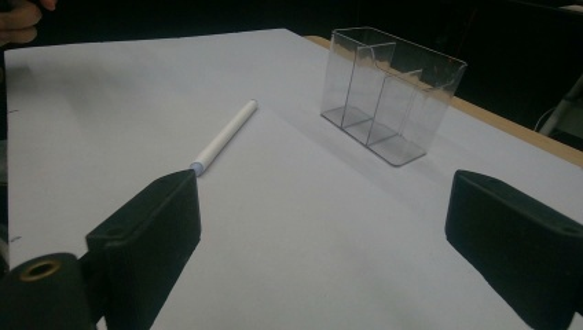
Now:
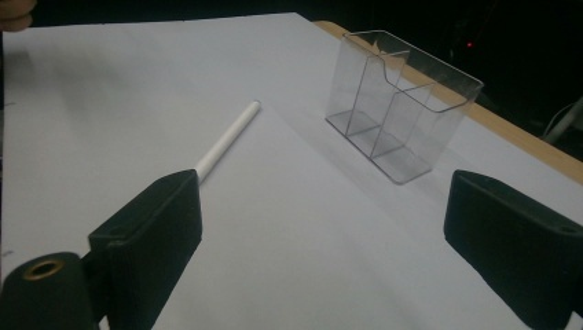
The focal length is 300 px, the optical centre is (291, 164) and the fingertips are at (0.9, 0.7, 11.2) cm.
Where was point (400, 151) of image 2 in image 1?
[394, 139]
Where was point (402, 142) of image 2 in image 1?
[395, 131]
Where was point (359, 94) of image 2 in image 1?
[350, 92]
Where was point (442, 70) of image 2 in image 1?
[427, 57]
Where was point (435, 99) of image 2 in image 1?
[423, 83]
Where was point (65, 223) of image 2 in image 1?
[69, 217]
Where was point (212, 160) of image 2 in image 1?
[211, 154]
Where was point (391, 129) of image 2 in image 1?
[383, 119]
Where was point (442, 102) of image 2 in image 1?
[430, 85]
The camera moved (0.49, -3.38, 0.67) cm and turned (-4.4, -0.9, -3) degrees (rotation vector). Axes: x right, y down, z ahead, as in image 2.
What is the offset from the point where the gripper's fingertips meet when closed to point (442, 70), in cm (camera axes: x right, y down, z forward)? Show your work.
Match in image 1: (427, 57)
Lens distortion: small
Without the rotation = (427, 57) rotated by (4.4, 0.9, 3) degrees = (443, 37)
Shift in y = 37 − 70 = -33 px
Pixels from centre = 37 − 164 = -127 px
Depth = (focal length × move down − pixels from centre × move ahead) ÷ shift = (300 × (-3.38) − (-127) × 0.67) ÷ (-33) = (-1014 − (-85.09)) ÷ (-33) = -928.91 ÷ (-33) = 28.1 cm
Right of the camera = (x − centre x) × depth ÷ focal length = (442 − 291) × 28.1 ÷ 300 = 14.1 cm
Down from the camera = (y − centre y) × depth ÷ focal length = (70 − 164) × 28.1 ÷ 300 = -8.8 cm
Offset = (right, down, depth) − fingertips = (14.1, -8.8, 28.1) − (0.9, 0.7, 11.2) = (13.2, -9.5, 16.9) cm
Between the fingers? no
